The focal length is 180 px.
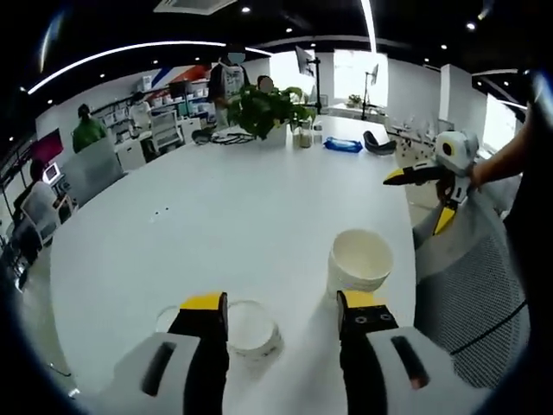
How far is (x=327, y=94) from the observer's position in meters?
4.670

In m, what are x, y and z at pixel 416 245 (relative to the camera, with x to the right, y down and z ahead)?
(0.297, 0.084, 0.316)

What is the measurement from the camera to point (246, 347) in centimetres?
11.9

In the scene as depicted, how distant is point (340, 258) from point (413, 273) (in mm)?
187

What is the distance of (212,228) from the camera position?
0.369 m

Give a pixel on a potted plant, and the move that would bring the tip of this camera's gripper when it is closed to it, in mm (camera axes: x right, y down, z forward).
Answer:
[268,109], offset (-47, -424, 506)

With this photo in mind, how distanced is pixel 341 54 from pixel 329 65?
0.546 metres

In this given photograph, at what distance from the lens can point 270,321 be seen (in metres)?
0.142

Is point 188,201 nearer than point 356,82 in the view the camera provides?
Yes

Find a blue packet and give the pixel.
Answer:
(343, 145)

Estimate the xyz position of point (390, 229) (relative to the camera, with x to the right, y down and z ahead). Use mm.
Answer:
(235, 49, 342)

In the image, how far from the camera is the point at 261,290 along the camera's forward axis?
253 mm

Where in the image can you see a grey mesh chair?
(471,276)

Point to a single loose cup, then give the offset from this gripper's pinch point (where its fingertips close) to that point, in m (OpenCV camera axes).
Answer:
(251, 328), offset (-0.024, 0.058, 0.012)

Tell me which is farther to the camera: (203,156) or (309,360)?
(203,156)

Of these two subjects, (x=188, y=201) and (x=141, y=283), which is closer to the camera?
(x=141, y=283)

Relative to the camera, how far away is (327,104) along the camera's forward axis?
12.968 feet

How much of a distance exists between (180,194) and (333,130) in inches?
40.53

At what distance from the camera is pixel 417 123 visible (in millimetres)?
3544

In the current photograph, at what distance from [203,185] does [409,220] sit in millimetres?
586

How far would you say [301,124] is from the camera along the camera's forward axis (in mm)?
735
